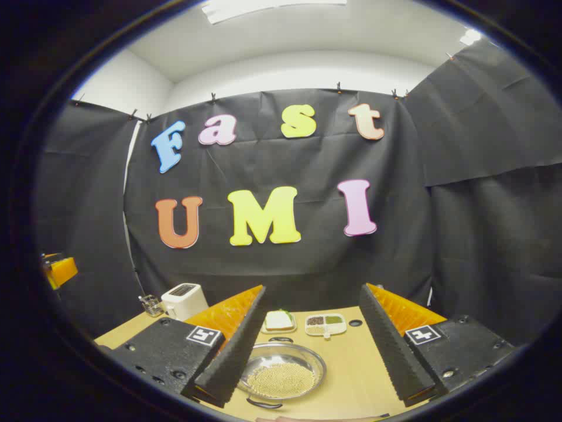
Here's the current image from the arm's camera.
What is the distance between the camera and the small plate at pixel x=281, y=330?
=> around 578 millimetres
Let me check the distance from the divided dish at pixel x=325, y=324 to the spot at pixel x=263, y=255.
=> around 479 millimetres
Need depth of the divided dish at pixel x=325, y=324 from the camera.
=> around 596 millimetres
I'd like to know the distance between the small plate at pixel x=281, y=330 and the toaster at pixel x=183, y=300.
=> around 412 millimetres
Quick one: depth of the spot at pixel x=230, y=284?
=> around 911 millimetres
